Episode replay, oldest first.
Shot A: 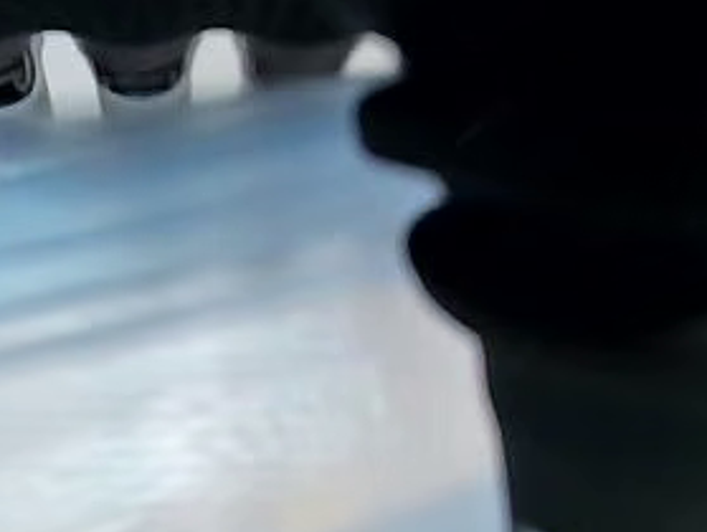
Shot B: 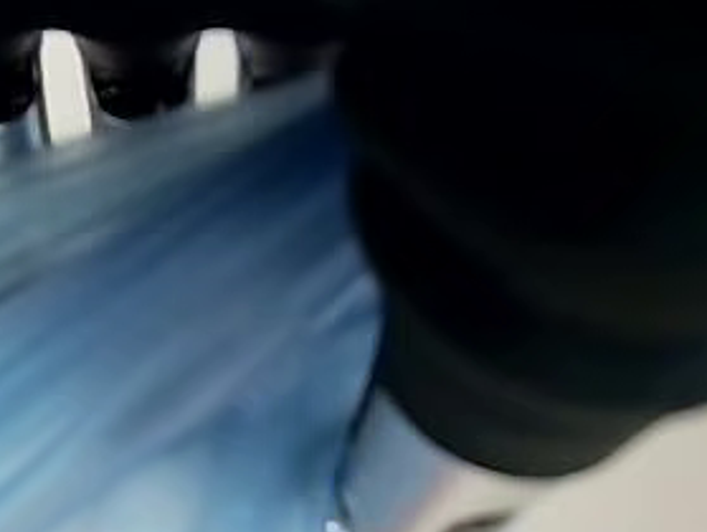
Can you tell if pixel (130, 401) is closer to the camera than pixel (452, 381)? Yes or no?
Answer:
no
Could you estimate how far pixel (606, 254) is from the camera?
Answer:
60 millimeters
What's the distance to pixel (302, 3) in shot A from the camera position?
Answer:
69 millimeters
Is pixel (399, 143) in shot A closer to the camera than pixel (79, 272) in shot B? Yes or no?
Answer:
yes
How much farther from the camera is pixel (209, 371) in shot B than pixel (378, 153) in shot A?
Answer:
55 millimeters
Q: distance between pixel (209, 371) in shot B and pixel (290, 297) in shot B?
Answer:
17 millimeters
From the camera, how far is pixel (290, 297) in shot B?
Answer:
116 millimeters
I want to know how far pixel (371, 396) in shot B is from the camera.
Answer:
98 millimeters
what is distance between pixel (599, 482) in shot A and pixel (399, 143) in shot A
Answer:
29 millimeters
